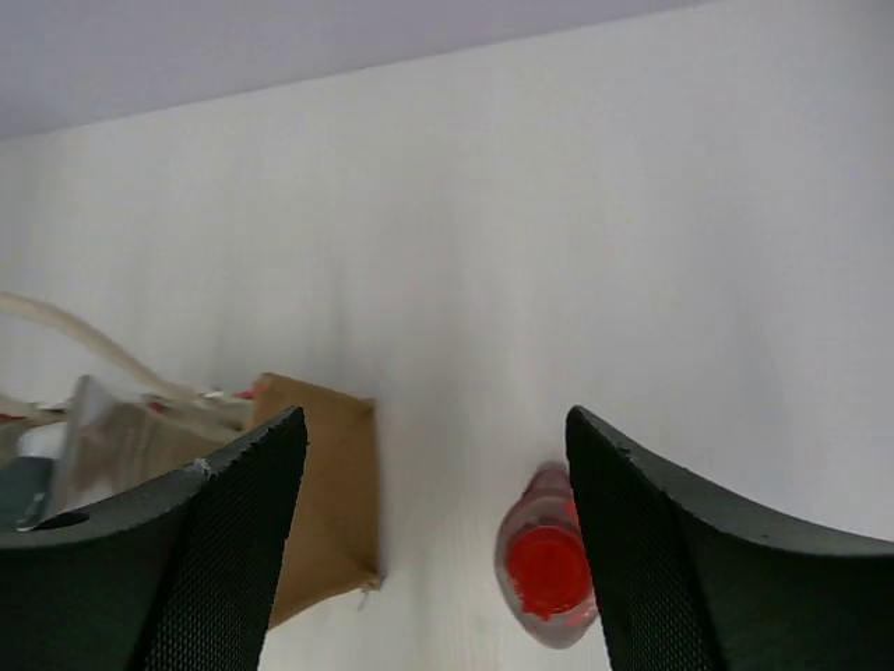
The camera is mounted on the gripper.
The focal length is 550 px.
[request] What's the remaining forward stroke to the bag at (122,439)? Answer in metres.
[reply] approx. 0.061 meters
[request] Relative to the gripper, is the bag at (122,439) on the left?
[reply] yep
